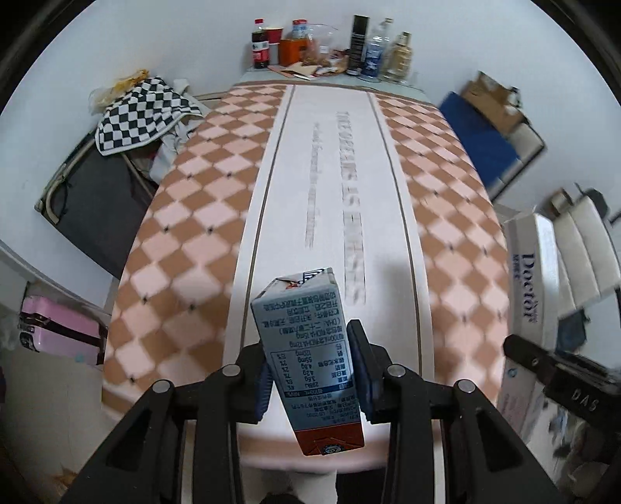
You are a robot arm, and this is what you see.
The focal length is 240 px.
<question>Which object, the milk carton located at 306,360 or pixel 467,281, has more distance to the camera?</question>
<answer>In this photo, of the milk carton located at 306,360 and pixel 467,281, the more distant one is pixel 467,281.</answer>
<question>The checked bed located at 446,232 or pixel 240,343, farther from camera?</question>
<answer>Of the checked bed located at 446,232 and pixel 240,343, the one sitting further away is the checked bed located at 446,232.</answer>
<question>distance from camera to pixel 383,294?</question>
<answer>The camera is separated from pixel 383,294 by 29.6 cm.</answer>
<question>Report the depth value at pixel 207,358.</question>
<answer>Pixel 207,358 appears at a camera distance of 24.3 cm.</answer>
